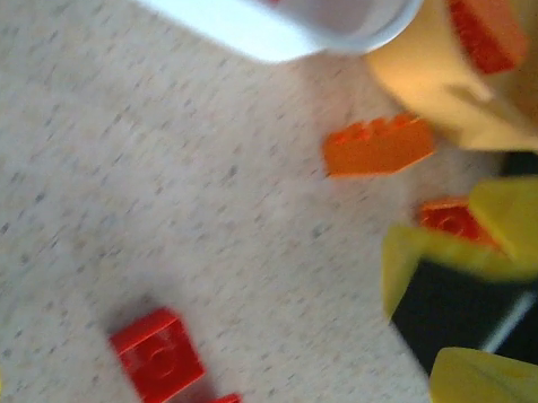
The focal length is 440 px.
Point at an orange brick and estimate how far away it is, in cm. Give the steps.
Location: (379, 147)
Endpoints: (324, 158), (431, 136)
Span in the image = √((431 - 324)² + (158 - 136)²) = 109 px
True span ≈ 5.5 cm
Distance from the camera = focal length · true span / span in the image = 440 · 5.5 / 109 = 22.2 cm
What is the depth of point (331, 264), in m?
0.258
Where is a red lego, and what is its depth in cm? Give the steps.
Location: (159, 361)
Endpoints: (139, 321), (178, 392)
Span in the image = √((178 - 139)² + (392 - 321)²) = 81 px
True span ≈ 3.6 cm
Distance from the camera = focal length · true span / span in the image = 440 · 3.6 / 81 = 19.6 cm
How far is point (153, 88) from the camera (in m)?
0.209
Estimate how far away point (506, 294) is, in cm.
13.6
